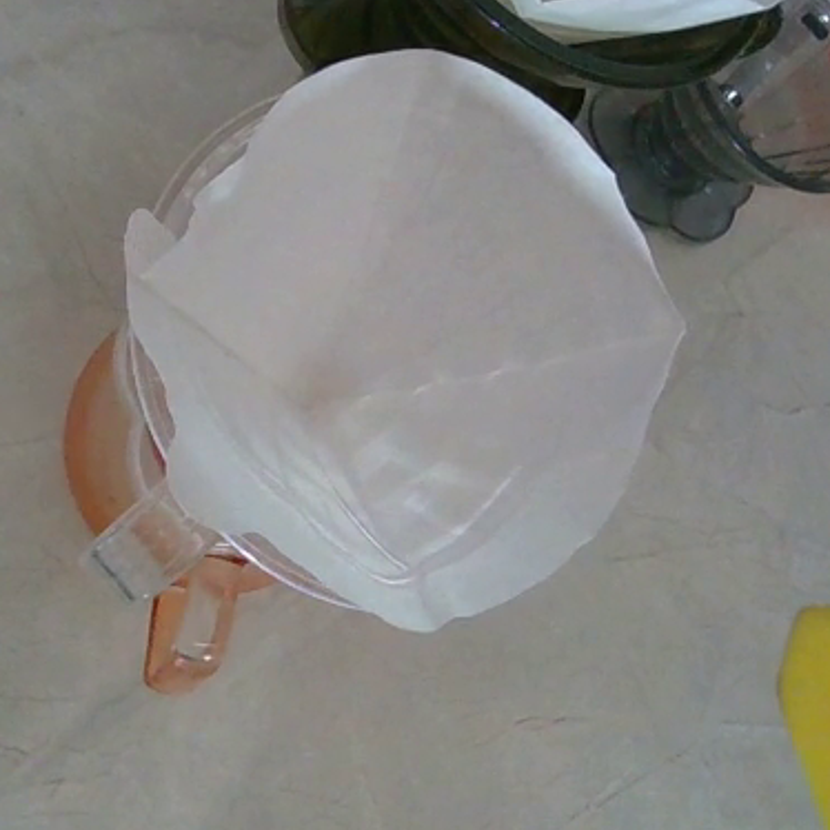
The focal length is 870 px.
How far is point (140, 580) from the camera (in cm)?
16.5
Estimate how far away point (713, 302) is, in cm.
42.2
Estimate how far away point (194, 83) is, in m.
0.35
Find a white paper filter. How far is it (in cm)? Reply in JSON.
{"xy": [407, 336], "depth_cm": 19.8}
